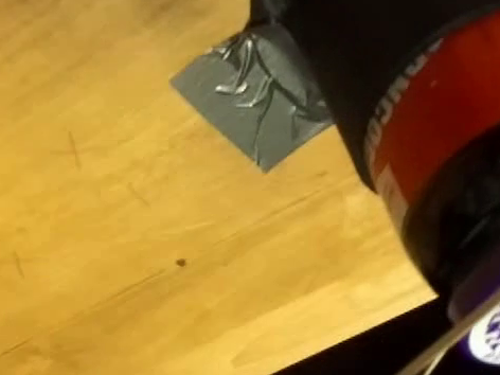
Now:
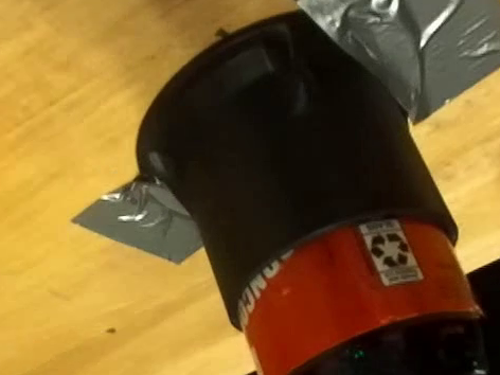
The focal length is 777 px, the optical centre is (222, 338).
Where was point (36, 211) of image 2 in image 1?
[136, 59]
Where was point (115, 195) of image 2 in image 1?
[221, 50]
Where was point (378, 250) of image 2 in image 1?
out of view
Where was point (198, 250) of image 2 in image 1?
[292, 153]
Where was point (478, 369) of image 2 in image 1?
out of view
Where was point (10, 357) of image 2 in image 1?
[72, 282]
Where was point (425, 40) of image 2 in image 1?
out of view
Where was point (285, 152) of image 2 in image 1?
out of view
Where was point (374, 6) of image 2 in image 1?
out of view
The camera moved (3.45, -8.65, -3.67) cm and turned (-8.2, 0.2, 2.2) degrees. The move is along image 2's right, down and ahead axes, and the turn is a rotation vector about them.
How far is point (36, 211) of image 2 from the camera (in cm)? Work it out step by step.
In image 1: (136, 59)
Lens distortion: small
Corrected for the turn = (136, 59) rotated by (8.2, -0.2, -2.2) degrees = (114, -71)
Parallax in y = -71 - 211 = -282 px
Pixels from centre = -71 - 338 = -409 px
Depth = (focal length * move down - pixels from centre * move ahead) / parallax = (777 * (-8.65) - (-409) * (-3.67)) / (-282) = (-6721.05 - 1501.03) / (-282) = -8222.08 / (-282) = 29.2 cm
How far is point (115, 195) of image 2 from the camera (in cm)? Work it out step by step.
In image 1: (221, 50)
Lens distortion: small
Corrected for the turn = (221, 50) rotated by (8.2, -0.2, -2.2) degrees = (204, -84)
Parallax in y = -84 - 195 = -279 px
Pixels from centre = -84 - 338 = -422 px
Depth = (focal length * move down - pixels from centre * move ahead) / parallax = (777 * (-8.65) - (-422) * (-3.67)) / (-279) = (-6721.05 - 1548.74) / (-279) = -8269.79 / (-279) = 29.6 cm
